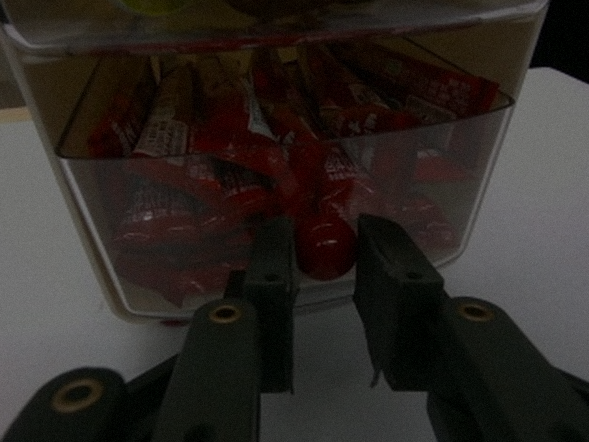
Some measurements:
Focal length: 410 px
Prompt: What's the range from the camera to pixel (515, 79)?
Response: 11.3cm

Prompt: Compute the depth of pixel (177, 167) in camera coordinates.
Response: 8.9cm

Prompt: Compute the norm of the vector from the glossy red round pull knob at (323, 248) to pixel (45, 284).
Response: 14.2cm

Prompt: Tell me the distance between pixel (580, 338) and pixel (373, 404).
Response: 8.3cm

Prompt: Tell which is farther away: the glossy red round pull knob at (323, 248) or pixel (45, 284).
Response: pixel (45, 284)

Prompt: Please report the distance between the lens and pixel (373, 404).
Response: 13.0cm

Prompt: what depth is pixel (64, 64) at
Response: 9.4cm

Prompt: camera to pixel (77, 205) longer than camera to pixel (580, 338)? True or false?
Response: false

